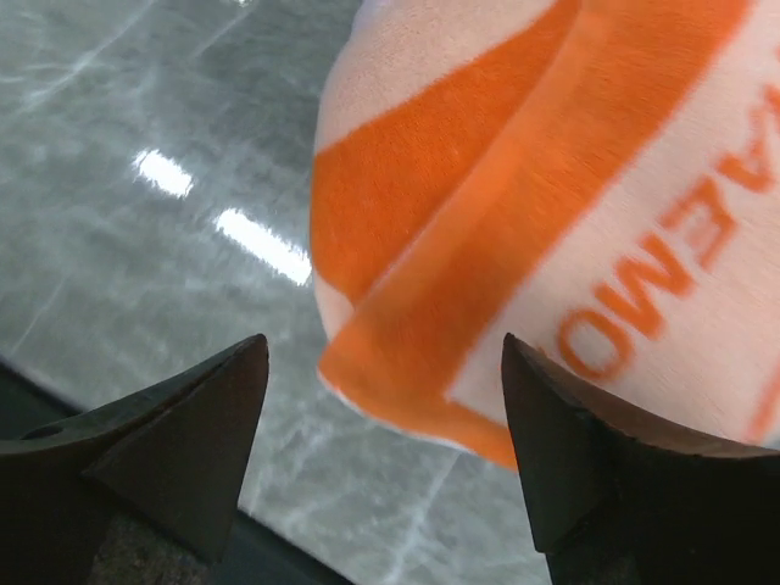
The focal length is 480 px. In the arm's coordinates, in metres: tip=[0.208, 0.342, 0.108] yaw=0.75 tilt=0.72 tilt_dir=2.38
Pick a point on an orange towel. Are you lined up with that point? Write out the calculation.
Orange towel: pixel (545, 171)
Where the gripper would land if lowered vertically: (395, 312)
Gap right in the image: about 0.058 m
Gap up in the image: about 0.058 m
Image right, in the arm's axes = (cos(yaw), sin(yaw)) = (cos(0.75), sin(0.75)) = (0.732, 0.682)
Image up, in the arm's axes = (-sin(yaw), cos(yaw)) = (-0.682, 0.732)
Move = gap right * image right + gap up * image up = 0.058 * (0.732, 0.682) + 0.058 * (-0.682, 0.732) = (0.003, 0.082) m
New position = tip + move = (0.208, 0.342) + (0.003, 0.082) = (0.211, 0.424) m
Distance to move = sqrt(0.003^2 + 0.082^2) = 0.082 m
Lined up (within 0.02 m)? 0.082 >= 0.02, so no
